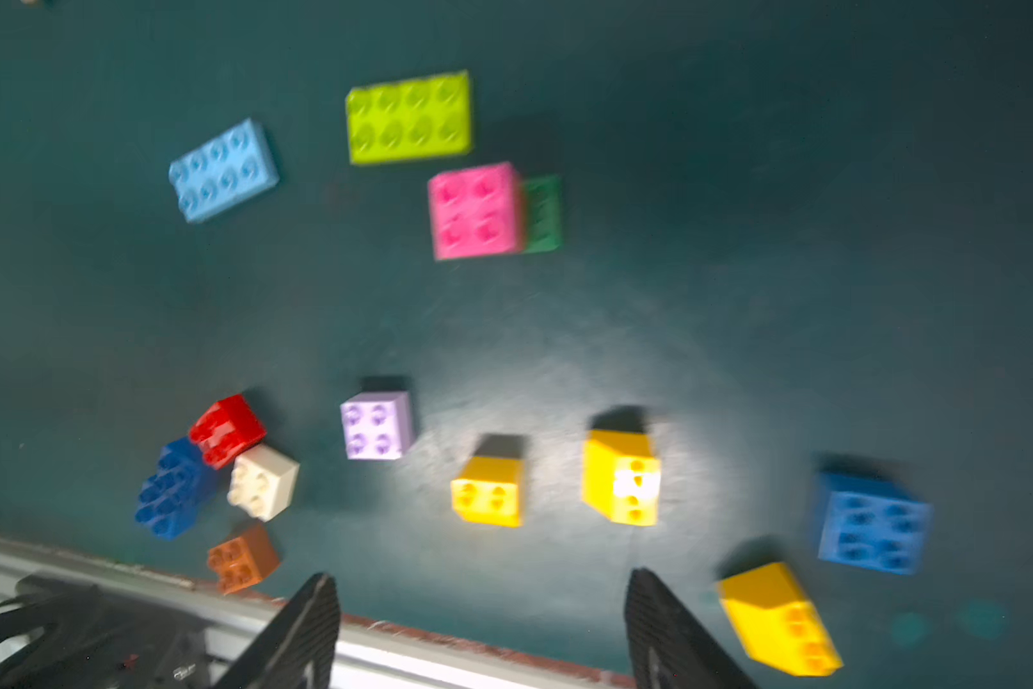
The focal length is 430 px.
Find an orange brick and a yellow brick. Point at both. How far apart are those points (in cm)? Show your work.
Orange brick: at (242, 558), depth ≈ 29.2 cm
Yellow brick: at (408, 120), depth ≈ 21.8 cm
Offset across the image ≈ 26.9 cm
Depth offset = 29.2 - 21.8 = 7.4 cm
Straight-line distance = √(offset across the image² + depth offset²) = √(26.9² + 7.4²) = 27.9 cm
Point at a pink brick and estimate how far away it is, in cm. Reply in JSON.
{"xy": [477, 195], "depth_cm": 17.6}
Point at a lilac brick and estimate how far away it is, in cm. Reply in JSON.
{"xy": [379, 433], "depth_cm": 24.4}
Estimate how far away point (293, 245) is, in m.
0.262
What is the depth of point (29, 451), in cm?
36.4
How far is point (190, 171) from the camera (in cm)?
26.1
